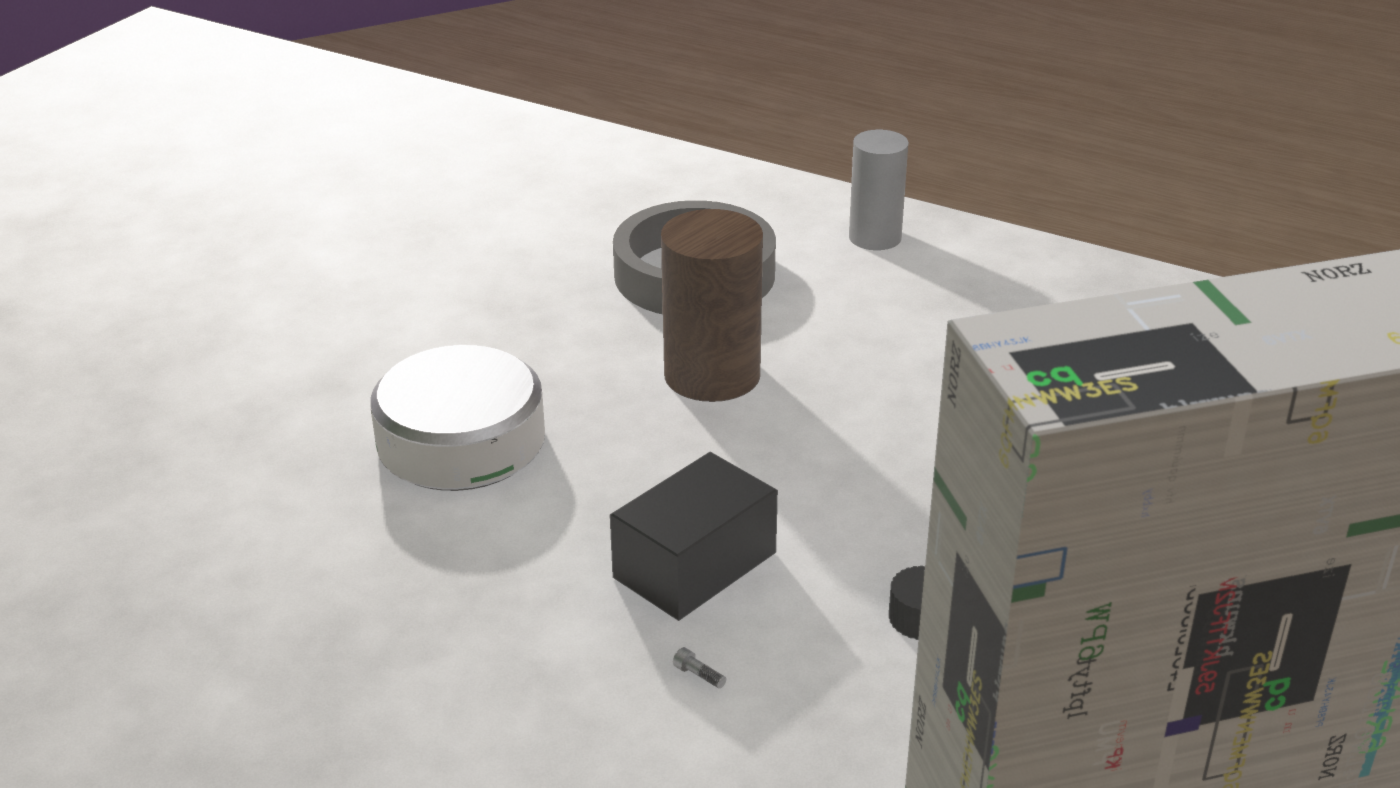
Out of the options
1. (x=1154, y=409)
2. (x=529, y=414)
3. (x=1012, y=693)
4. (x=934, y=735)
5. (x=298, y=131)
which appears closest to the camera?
(x=1154, y=409)

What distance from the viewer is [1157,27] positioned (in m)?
3.312

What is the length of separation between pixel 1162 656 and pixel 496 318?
576 millimetres

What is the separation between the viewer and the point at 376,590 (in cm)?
77.3

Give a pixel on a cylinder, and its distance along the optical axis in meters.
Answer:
(878,189), 0.999 meters

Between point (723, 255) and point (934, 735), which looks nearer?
point (934, 735)

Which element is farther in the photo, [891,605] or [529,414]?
[529,414]

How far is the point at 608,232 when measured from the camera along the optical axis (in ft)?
3.421

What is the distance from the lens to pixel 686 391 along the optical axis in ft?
2.936

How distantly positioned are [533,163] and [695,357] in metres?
0.294

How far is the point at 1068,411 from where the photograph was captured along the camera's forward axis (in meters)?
0.401

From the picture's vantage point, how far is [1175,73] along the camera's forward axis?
313.6cm

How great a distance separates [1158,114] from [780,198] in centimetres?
209.4

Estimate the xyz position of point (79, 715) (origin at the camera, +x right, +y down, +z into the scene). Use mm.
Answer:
(-259, 134, 710)

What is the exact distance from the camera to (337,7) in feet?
10.796

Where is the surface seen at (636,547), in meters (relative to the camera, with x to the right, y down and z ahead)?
(-0.028, 0.068, 0.753)

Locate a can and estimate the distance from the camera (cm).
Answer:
[458, 417], 82.3 cm

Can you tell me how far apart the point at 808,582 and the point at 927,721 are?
0.900 feet

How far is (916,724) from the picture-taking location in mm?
513
